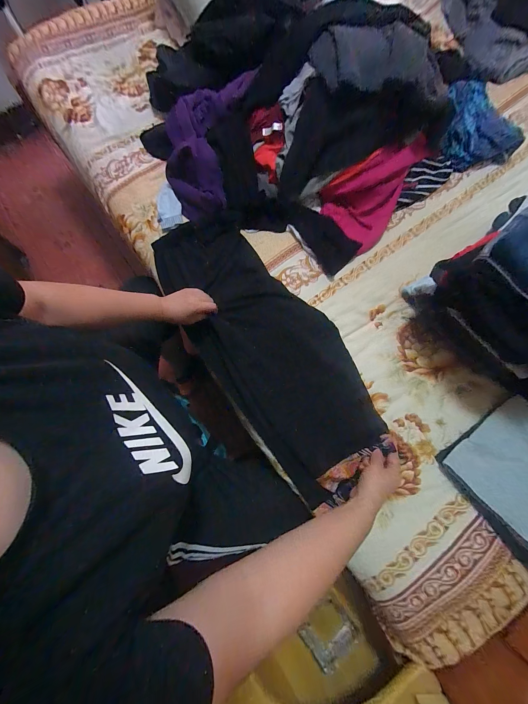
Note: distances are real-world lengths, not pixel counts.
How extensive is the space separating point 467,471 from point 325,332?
0.359 metres

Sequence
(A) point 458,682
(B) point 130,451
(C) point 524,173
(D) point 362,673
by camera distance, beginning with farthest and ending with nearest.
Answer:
(C) point 524,173 → (D) point 362,673 → (A) point 458,682 → (B) point 130,451

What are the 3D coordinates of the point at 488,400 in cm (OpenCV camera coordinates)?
(44.5, 9.6, 49.3)

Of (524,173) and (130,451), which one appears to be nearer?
(130,451)

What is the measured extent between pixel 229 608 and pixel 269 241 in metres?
0.670

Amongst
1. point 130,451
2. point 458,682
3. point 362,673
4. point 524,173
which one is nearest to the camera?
point 130,451

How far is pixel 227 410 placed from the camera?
0.554m

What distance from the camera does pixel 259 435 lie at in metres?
0.537

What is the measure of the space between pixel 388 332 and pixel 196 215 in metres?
0.557

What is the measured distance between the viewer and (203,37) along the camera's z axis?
700 mm

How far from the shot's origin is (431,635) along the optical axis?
1.327 ft

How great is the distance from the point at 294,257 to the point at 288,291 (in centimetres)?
10.8

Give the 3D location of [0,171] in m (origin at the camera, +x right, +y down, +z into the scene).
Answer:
(-1.376, -0.944, 1.299)

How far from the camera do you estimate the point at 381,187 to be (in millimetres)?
611

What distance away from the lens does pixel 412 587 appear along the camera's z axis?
409mm

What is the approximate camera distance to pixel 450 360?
0.532 metres

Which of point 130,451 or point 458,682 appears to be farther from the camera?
point 458,682

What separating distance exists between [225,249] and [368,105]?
1.409 ft

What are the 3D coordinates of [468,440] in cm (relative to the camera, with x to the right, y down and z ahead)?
(38.5, 16.7, 46.9)

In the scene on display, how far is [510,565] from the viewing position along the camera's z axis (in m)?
0.407

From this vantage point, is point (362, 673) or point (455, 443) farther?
point (362, 673)

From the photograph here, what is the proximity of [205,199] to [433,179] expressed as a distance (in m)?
0.587

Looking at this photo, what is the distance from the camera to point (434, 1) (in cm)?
91.3
